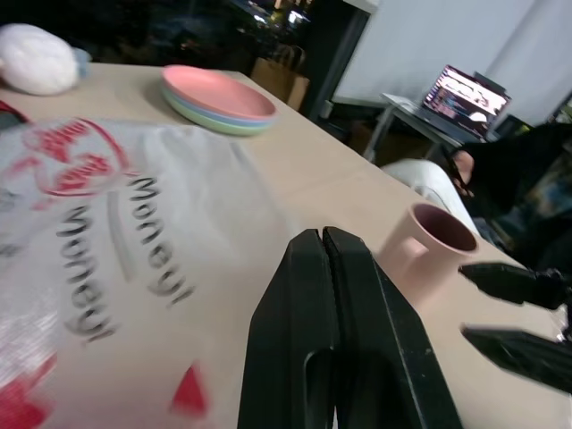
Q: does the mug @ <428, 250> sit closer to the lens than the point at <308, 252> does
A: No
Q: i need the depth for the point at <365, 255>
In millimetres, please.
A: The point at <365, 255> sits about 77 millimeters away.
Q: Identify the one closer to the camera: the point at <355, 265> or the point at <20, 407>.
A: Pretty sure it's the point at <355, 265>.
